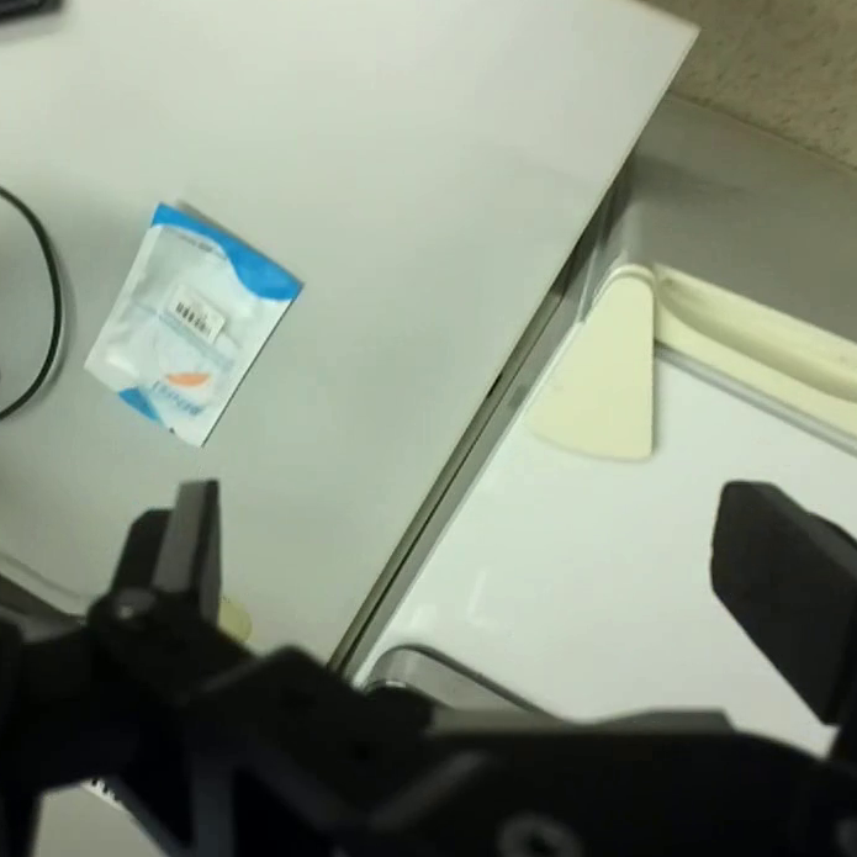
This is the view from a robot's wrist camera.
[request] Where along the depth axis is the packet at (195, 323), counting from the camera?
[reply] 84.3cm
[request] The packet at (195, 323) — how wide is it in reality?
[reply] 14.7cm
